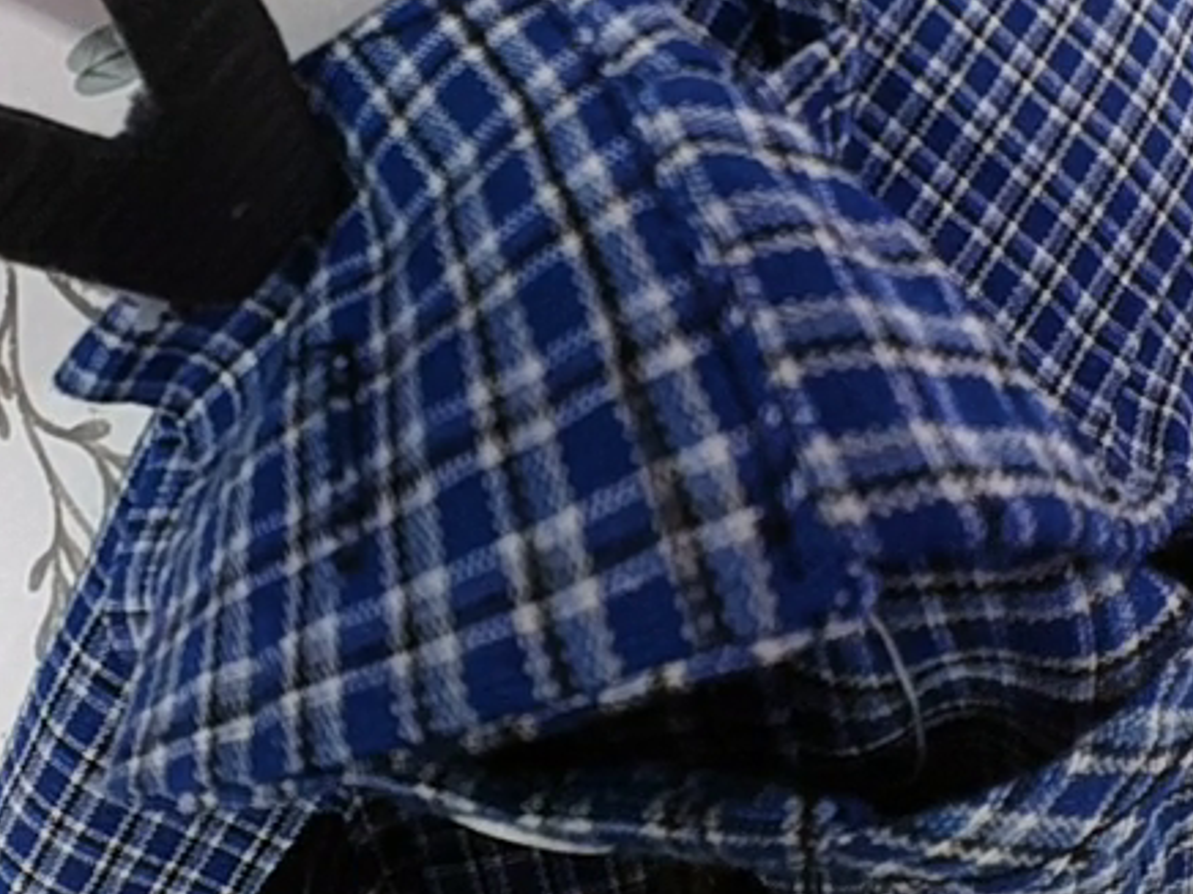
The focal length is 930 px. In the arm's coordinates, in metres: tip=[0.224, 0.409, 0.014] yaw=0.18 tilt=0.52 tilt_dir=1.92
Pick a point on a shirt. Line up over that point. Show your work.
Shirt: pixel (783, 447)
Spot straight below the gripper: (507, 849)
Gap right in the image ≈ 0.017 m
Gap up in the image ≈ 0.045 m
Image right, in the arm's axes = (cos(yaw), sin(yaw)) = (cos(0.18), sin(0.18)) = (0.984, 0.179)
Image up, in the arm's axes = (-sin(yaw), cos(yaw)) = (-0.179, 0.984)
Move = gap right × image right + gap up × image up = 0.017 × (0.984, 0.179) + 0.045 × (-0.179, 0.984) = (0.009, 0.047) m
Goal = tip + move = (0.224, 0.409) + (0.009, 0.047) = (0.233, 0.456) m
Distance to move = √(0.009² + 0.047²) = 0.048 m
Already lined up (within 0.02 m)? 0.048 ≥ 0.02, so no
